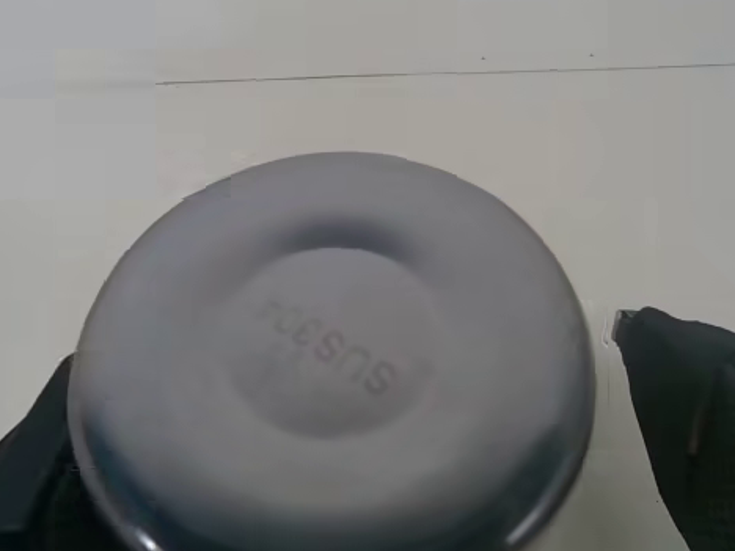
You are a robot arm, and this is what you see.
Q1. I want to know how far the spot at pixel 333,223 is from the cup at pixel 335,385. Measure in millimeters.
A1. 18 mm

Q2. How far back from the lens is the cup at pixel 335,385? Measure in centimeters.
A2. 5.9 cm

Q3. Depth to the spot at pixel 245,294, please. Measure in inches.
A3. 2.5 in

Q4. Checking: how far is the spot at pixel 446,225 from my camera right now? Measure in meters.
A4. 0.067 m

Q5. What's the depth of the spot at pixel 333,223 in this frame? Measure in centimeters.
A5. 6.7 cm

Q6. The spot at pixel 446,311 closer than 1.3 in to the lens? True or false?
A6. false

